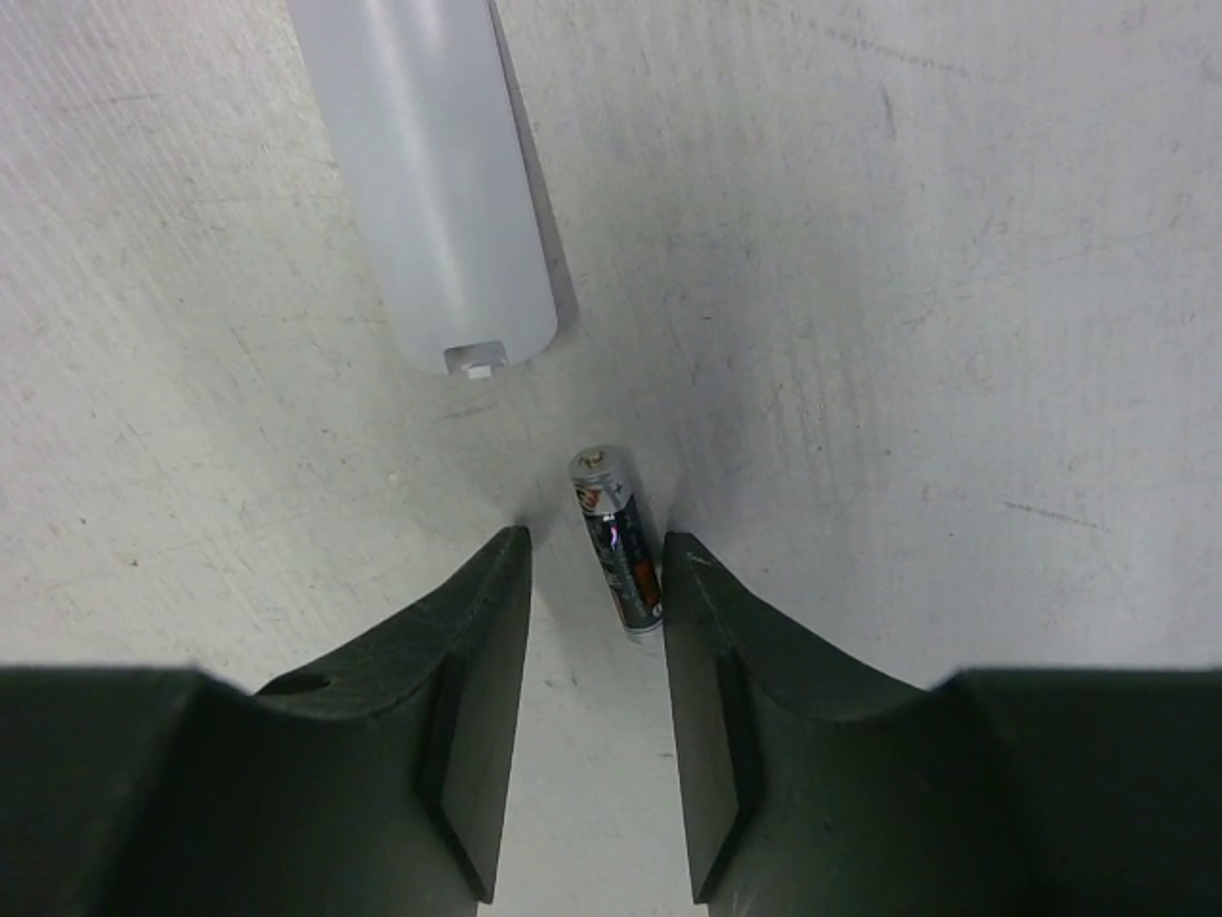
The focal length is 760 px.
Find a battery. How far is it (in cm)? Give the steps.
Location: (600, 467)
Endpoints: (594, 549), (645, 531)
Span in the image = √((645 - 594)² + (549 - 531)²) = 54 px
True span ≈ 1.0 cm
Distance from the camera = focal length × true span / span in the image = 760 × 1.0 / 54 = 14.1 cm
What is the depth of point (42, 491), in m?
0.15
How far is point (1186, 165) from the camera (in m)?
0.11
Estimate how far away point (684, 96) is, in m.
0.11
